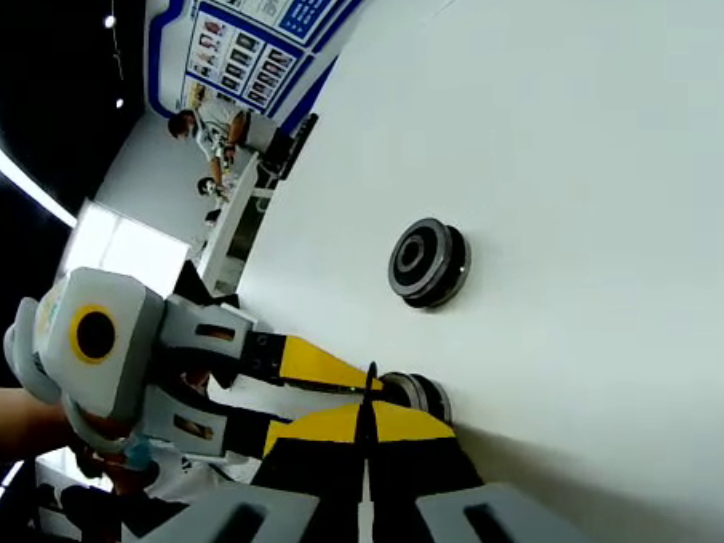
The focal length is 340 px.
Which has the larger depth value, the spot at (417,123) or the spot at (91,198)?
The spot at (91,198)

What's the camera's distance to the spot at (536,31)?
0.16 m

How far off is the spot at (542,192) from whoever took this picture?
0.13 m

camera to the spot at (254,155) distance pls
2.14 m

Would you say the spot at (182,27) lies more than 4 m from where the camera is? True or false?
False

I need the actual distance from the spot at (168,29) to the spot at (542,192), not the on-screen one.
3.73 m

